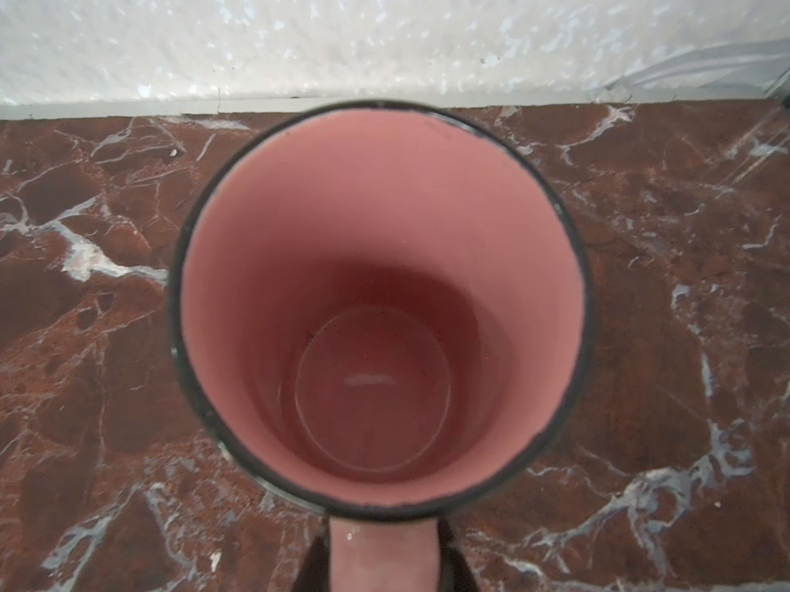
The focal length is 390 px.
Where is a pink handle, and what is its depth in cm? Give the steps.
Location: (383, 556)
Edge pixels: (330, 580), (438, 580)
Size in pixels = 438 - 330 = 108 px
True size ≈ 1.8 cm
Depth = focal length · true size / size in pixels = 390 · 1.8 / 108 = 6.5 cm
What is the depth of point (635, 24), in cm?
24.9
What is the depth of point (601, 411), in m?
0.184
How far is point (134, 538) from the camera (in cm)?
16.7
